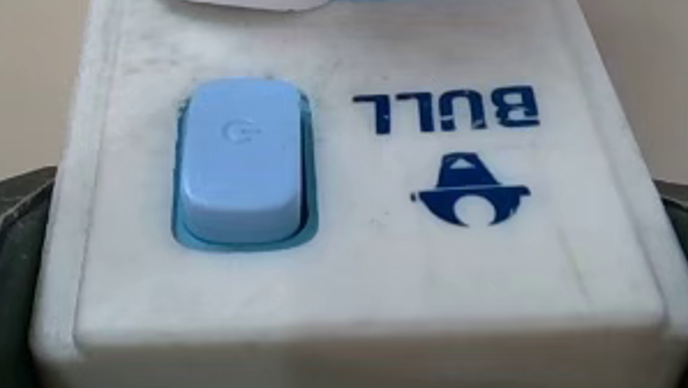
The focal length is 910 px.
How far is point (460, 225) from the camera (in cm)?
7.8
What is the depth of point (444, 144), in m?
0.084
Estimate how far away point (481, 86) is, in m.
0.089
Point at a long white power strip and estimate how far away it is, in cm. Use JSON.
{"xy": [479, 285], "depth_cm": 7.3}
